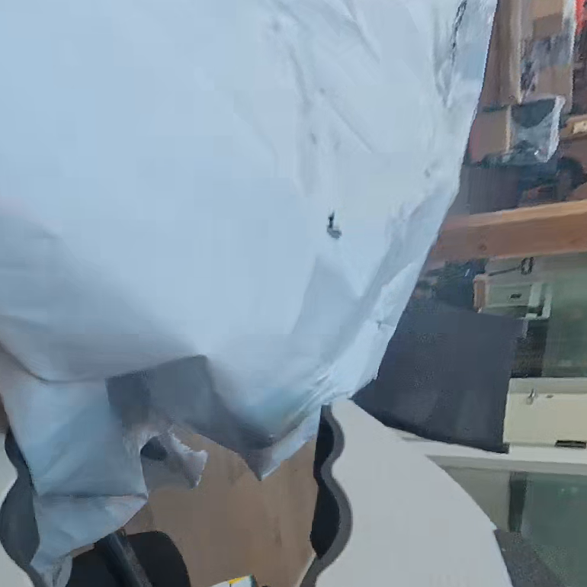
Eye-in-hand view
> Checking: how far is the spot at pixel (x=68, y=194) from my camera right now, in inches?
3.6 inches
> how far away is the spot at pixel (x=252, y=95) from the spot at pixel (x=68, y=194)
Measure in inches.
1.7 inches
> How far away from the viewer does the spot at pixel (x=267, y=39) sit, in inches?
5.1 inches
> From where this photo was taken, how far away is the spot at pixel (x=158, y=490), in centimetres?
180.2 centimetres
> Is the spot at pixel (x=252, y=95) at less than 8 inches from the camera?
yes
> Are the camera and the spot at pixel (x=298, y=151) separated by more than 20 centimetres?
no
